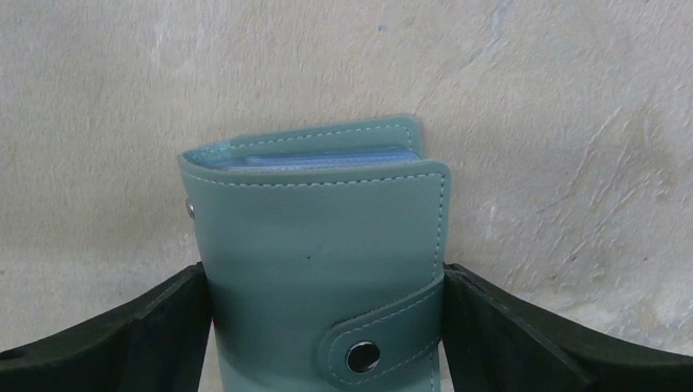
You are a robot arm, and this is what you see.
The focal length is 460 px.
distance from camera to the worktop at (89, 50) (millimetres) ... 132
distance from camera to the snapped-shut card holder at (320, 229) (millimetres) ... 111
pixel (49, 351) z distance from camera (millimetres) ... 70
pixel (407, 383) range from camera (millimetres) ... 129
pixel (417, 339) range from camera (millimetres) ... 125
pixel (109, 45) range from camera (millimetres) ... 131
